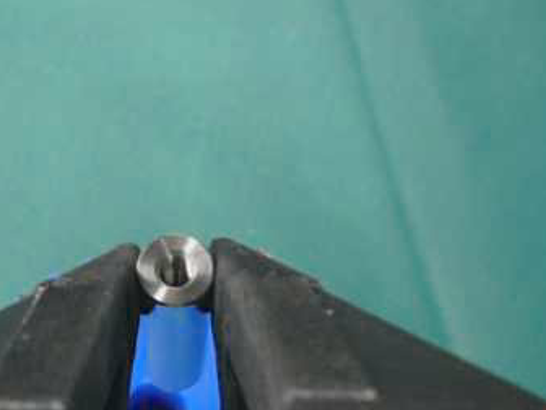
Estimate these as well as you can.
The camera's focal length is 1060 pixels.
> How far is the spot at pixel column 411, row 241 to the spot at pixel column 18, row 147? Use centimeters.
10.7 centimeters.
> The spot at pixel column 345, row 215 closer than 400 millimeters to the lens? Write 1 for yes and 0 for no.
1
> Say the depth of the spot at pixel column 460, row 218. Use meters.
0.284 meters.
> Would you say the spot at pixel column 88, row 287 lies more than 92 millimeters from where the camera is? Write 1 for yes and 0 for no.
1
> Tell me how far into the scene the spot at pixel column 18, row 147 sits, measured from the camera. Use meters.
0.280 meters.
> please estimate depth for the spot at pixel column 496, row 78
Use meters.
0.307 meters.
